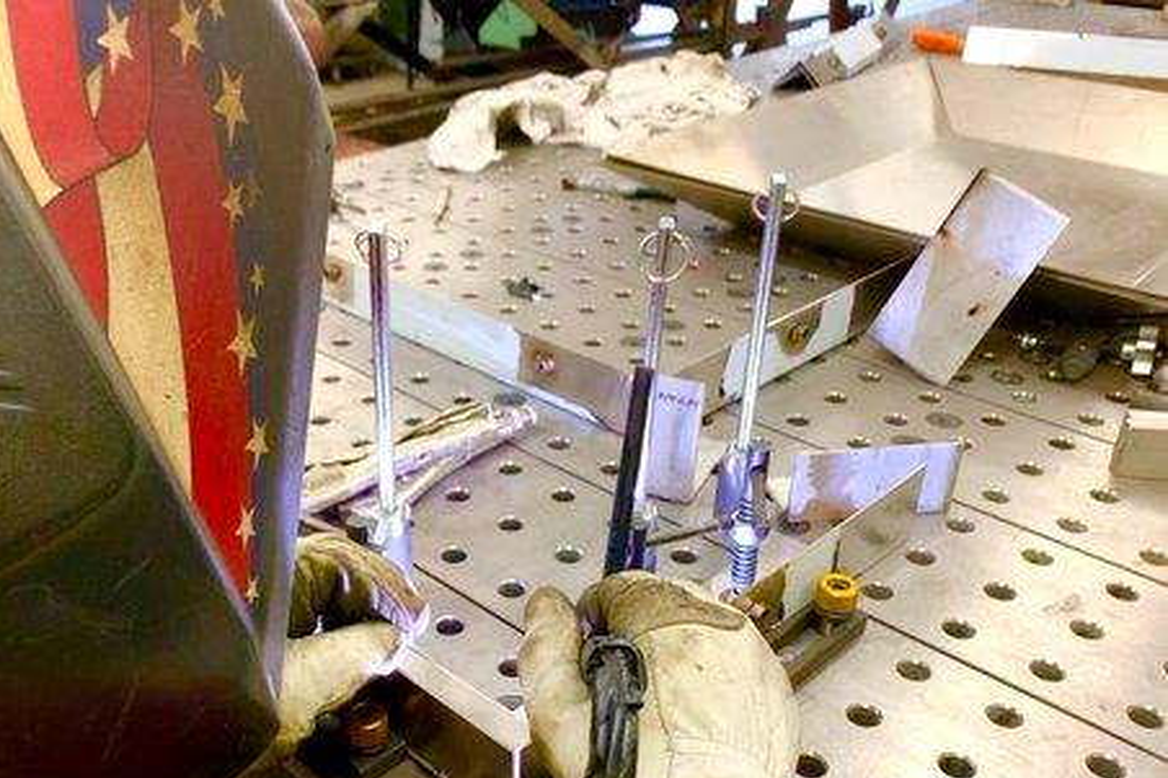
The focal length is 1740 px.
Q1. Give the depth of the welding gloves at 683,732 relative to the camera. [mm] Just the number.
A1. 876

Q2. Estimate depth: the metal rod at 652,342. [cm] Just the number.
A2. 99.5

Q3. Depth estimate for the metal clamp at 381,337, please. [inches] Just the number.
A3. 39.4

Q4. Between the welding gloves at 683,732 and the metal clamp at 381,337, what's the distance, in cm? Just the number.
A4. 29.3

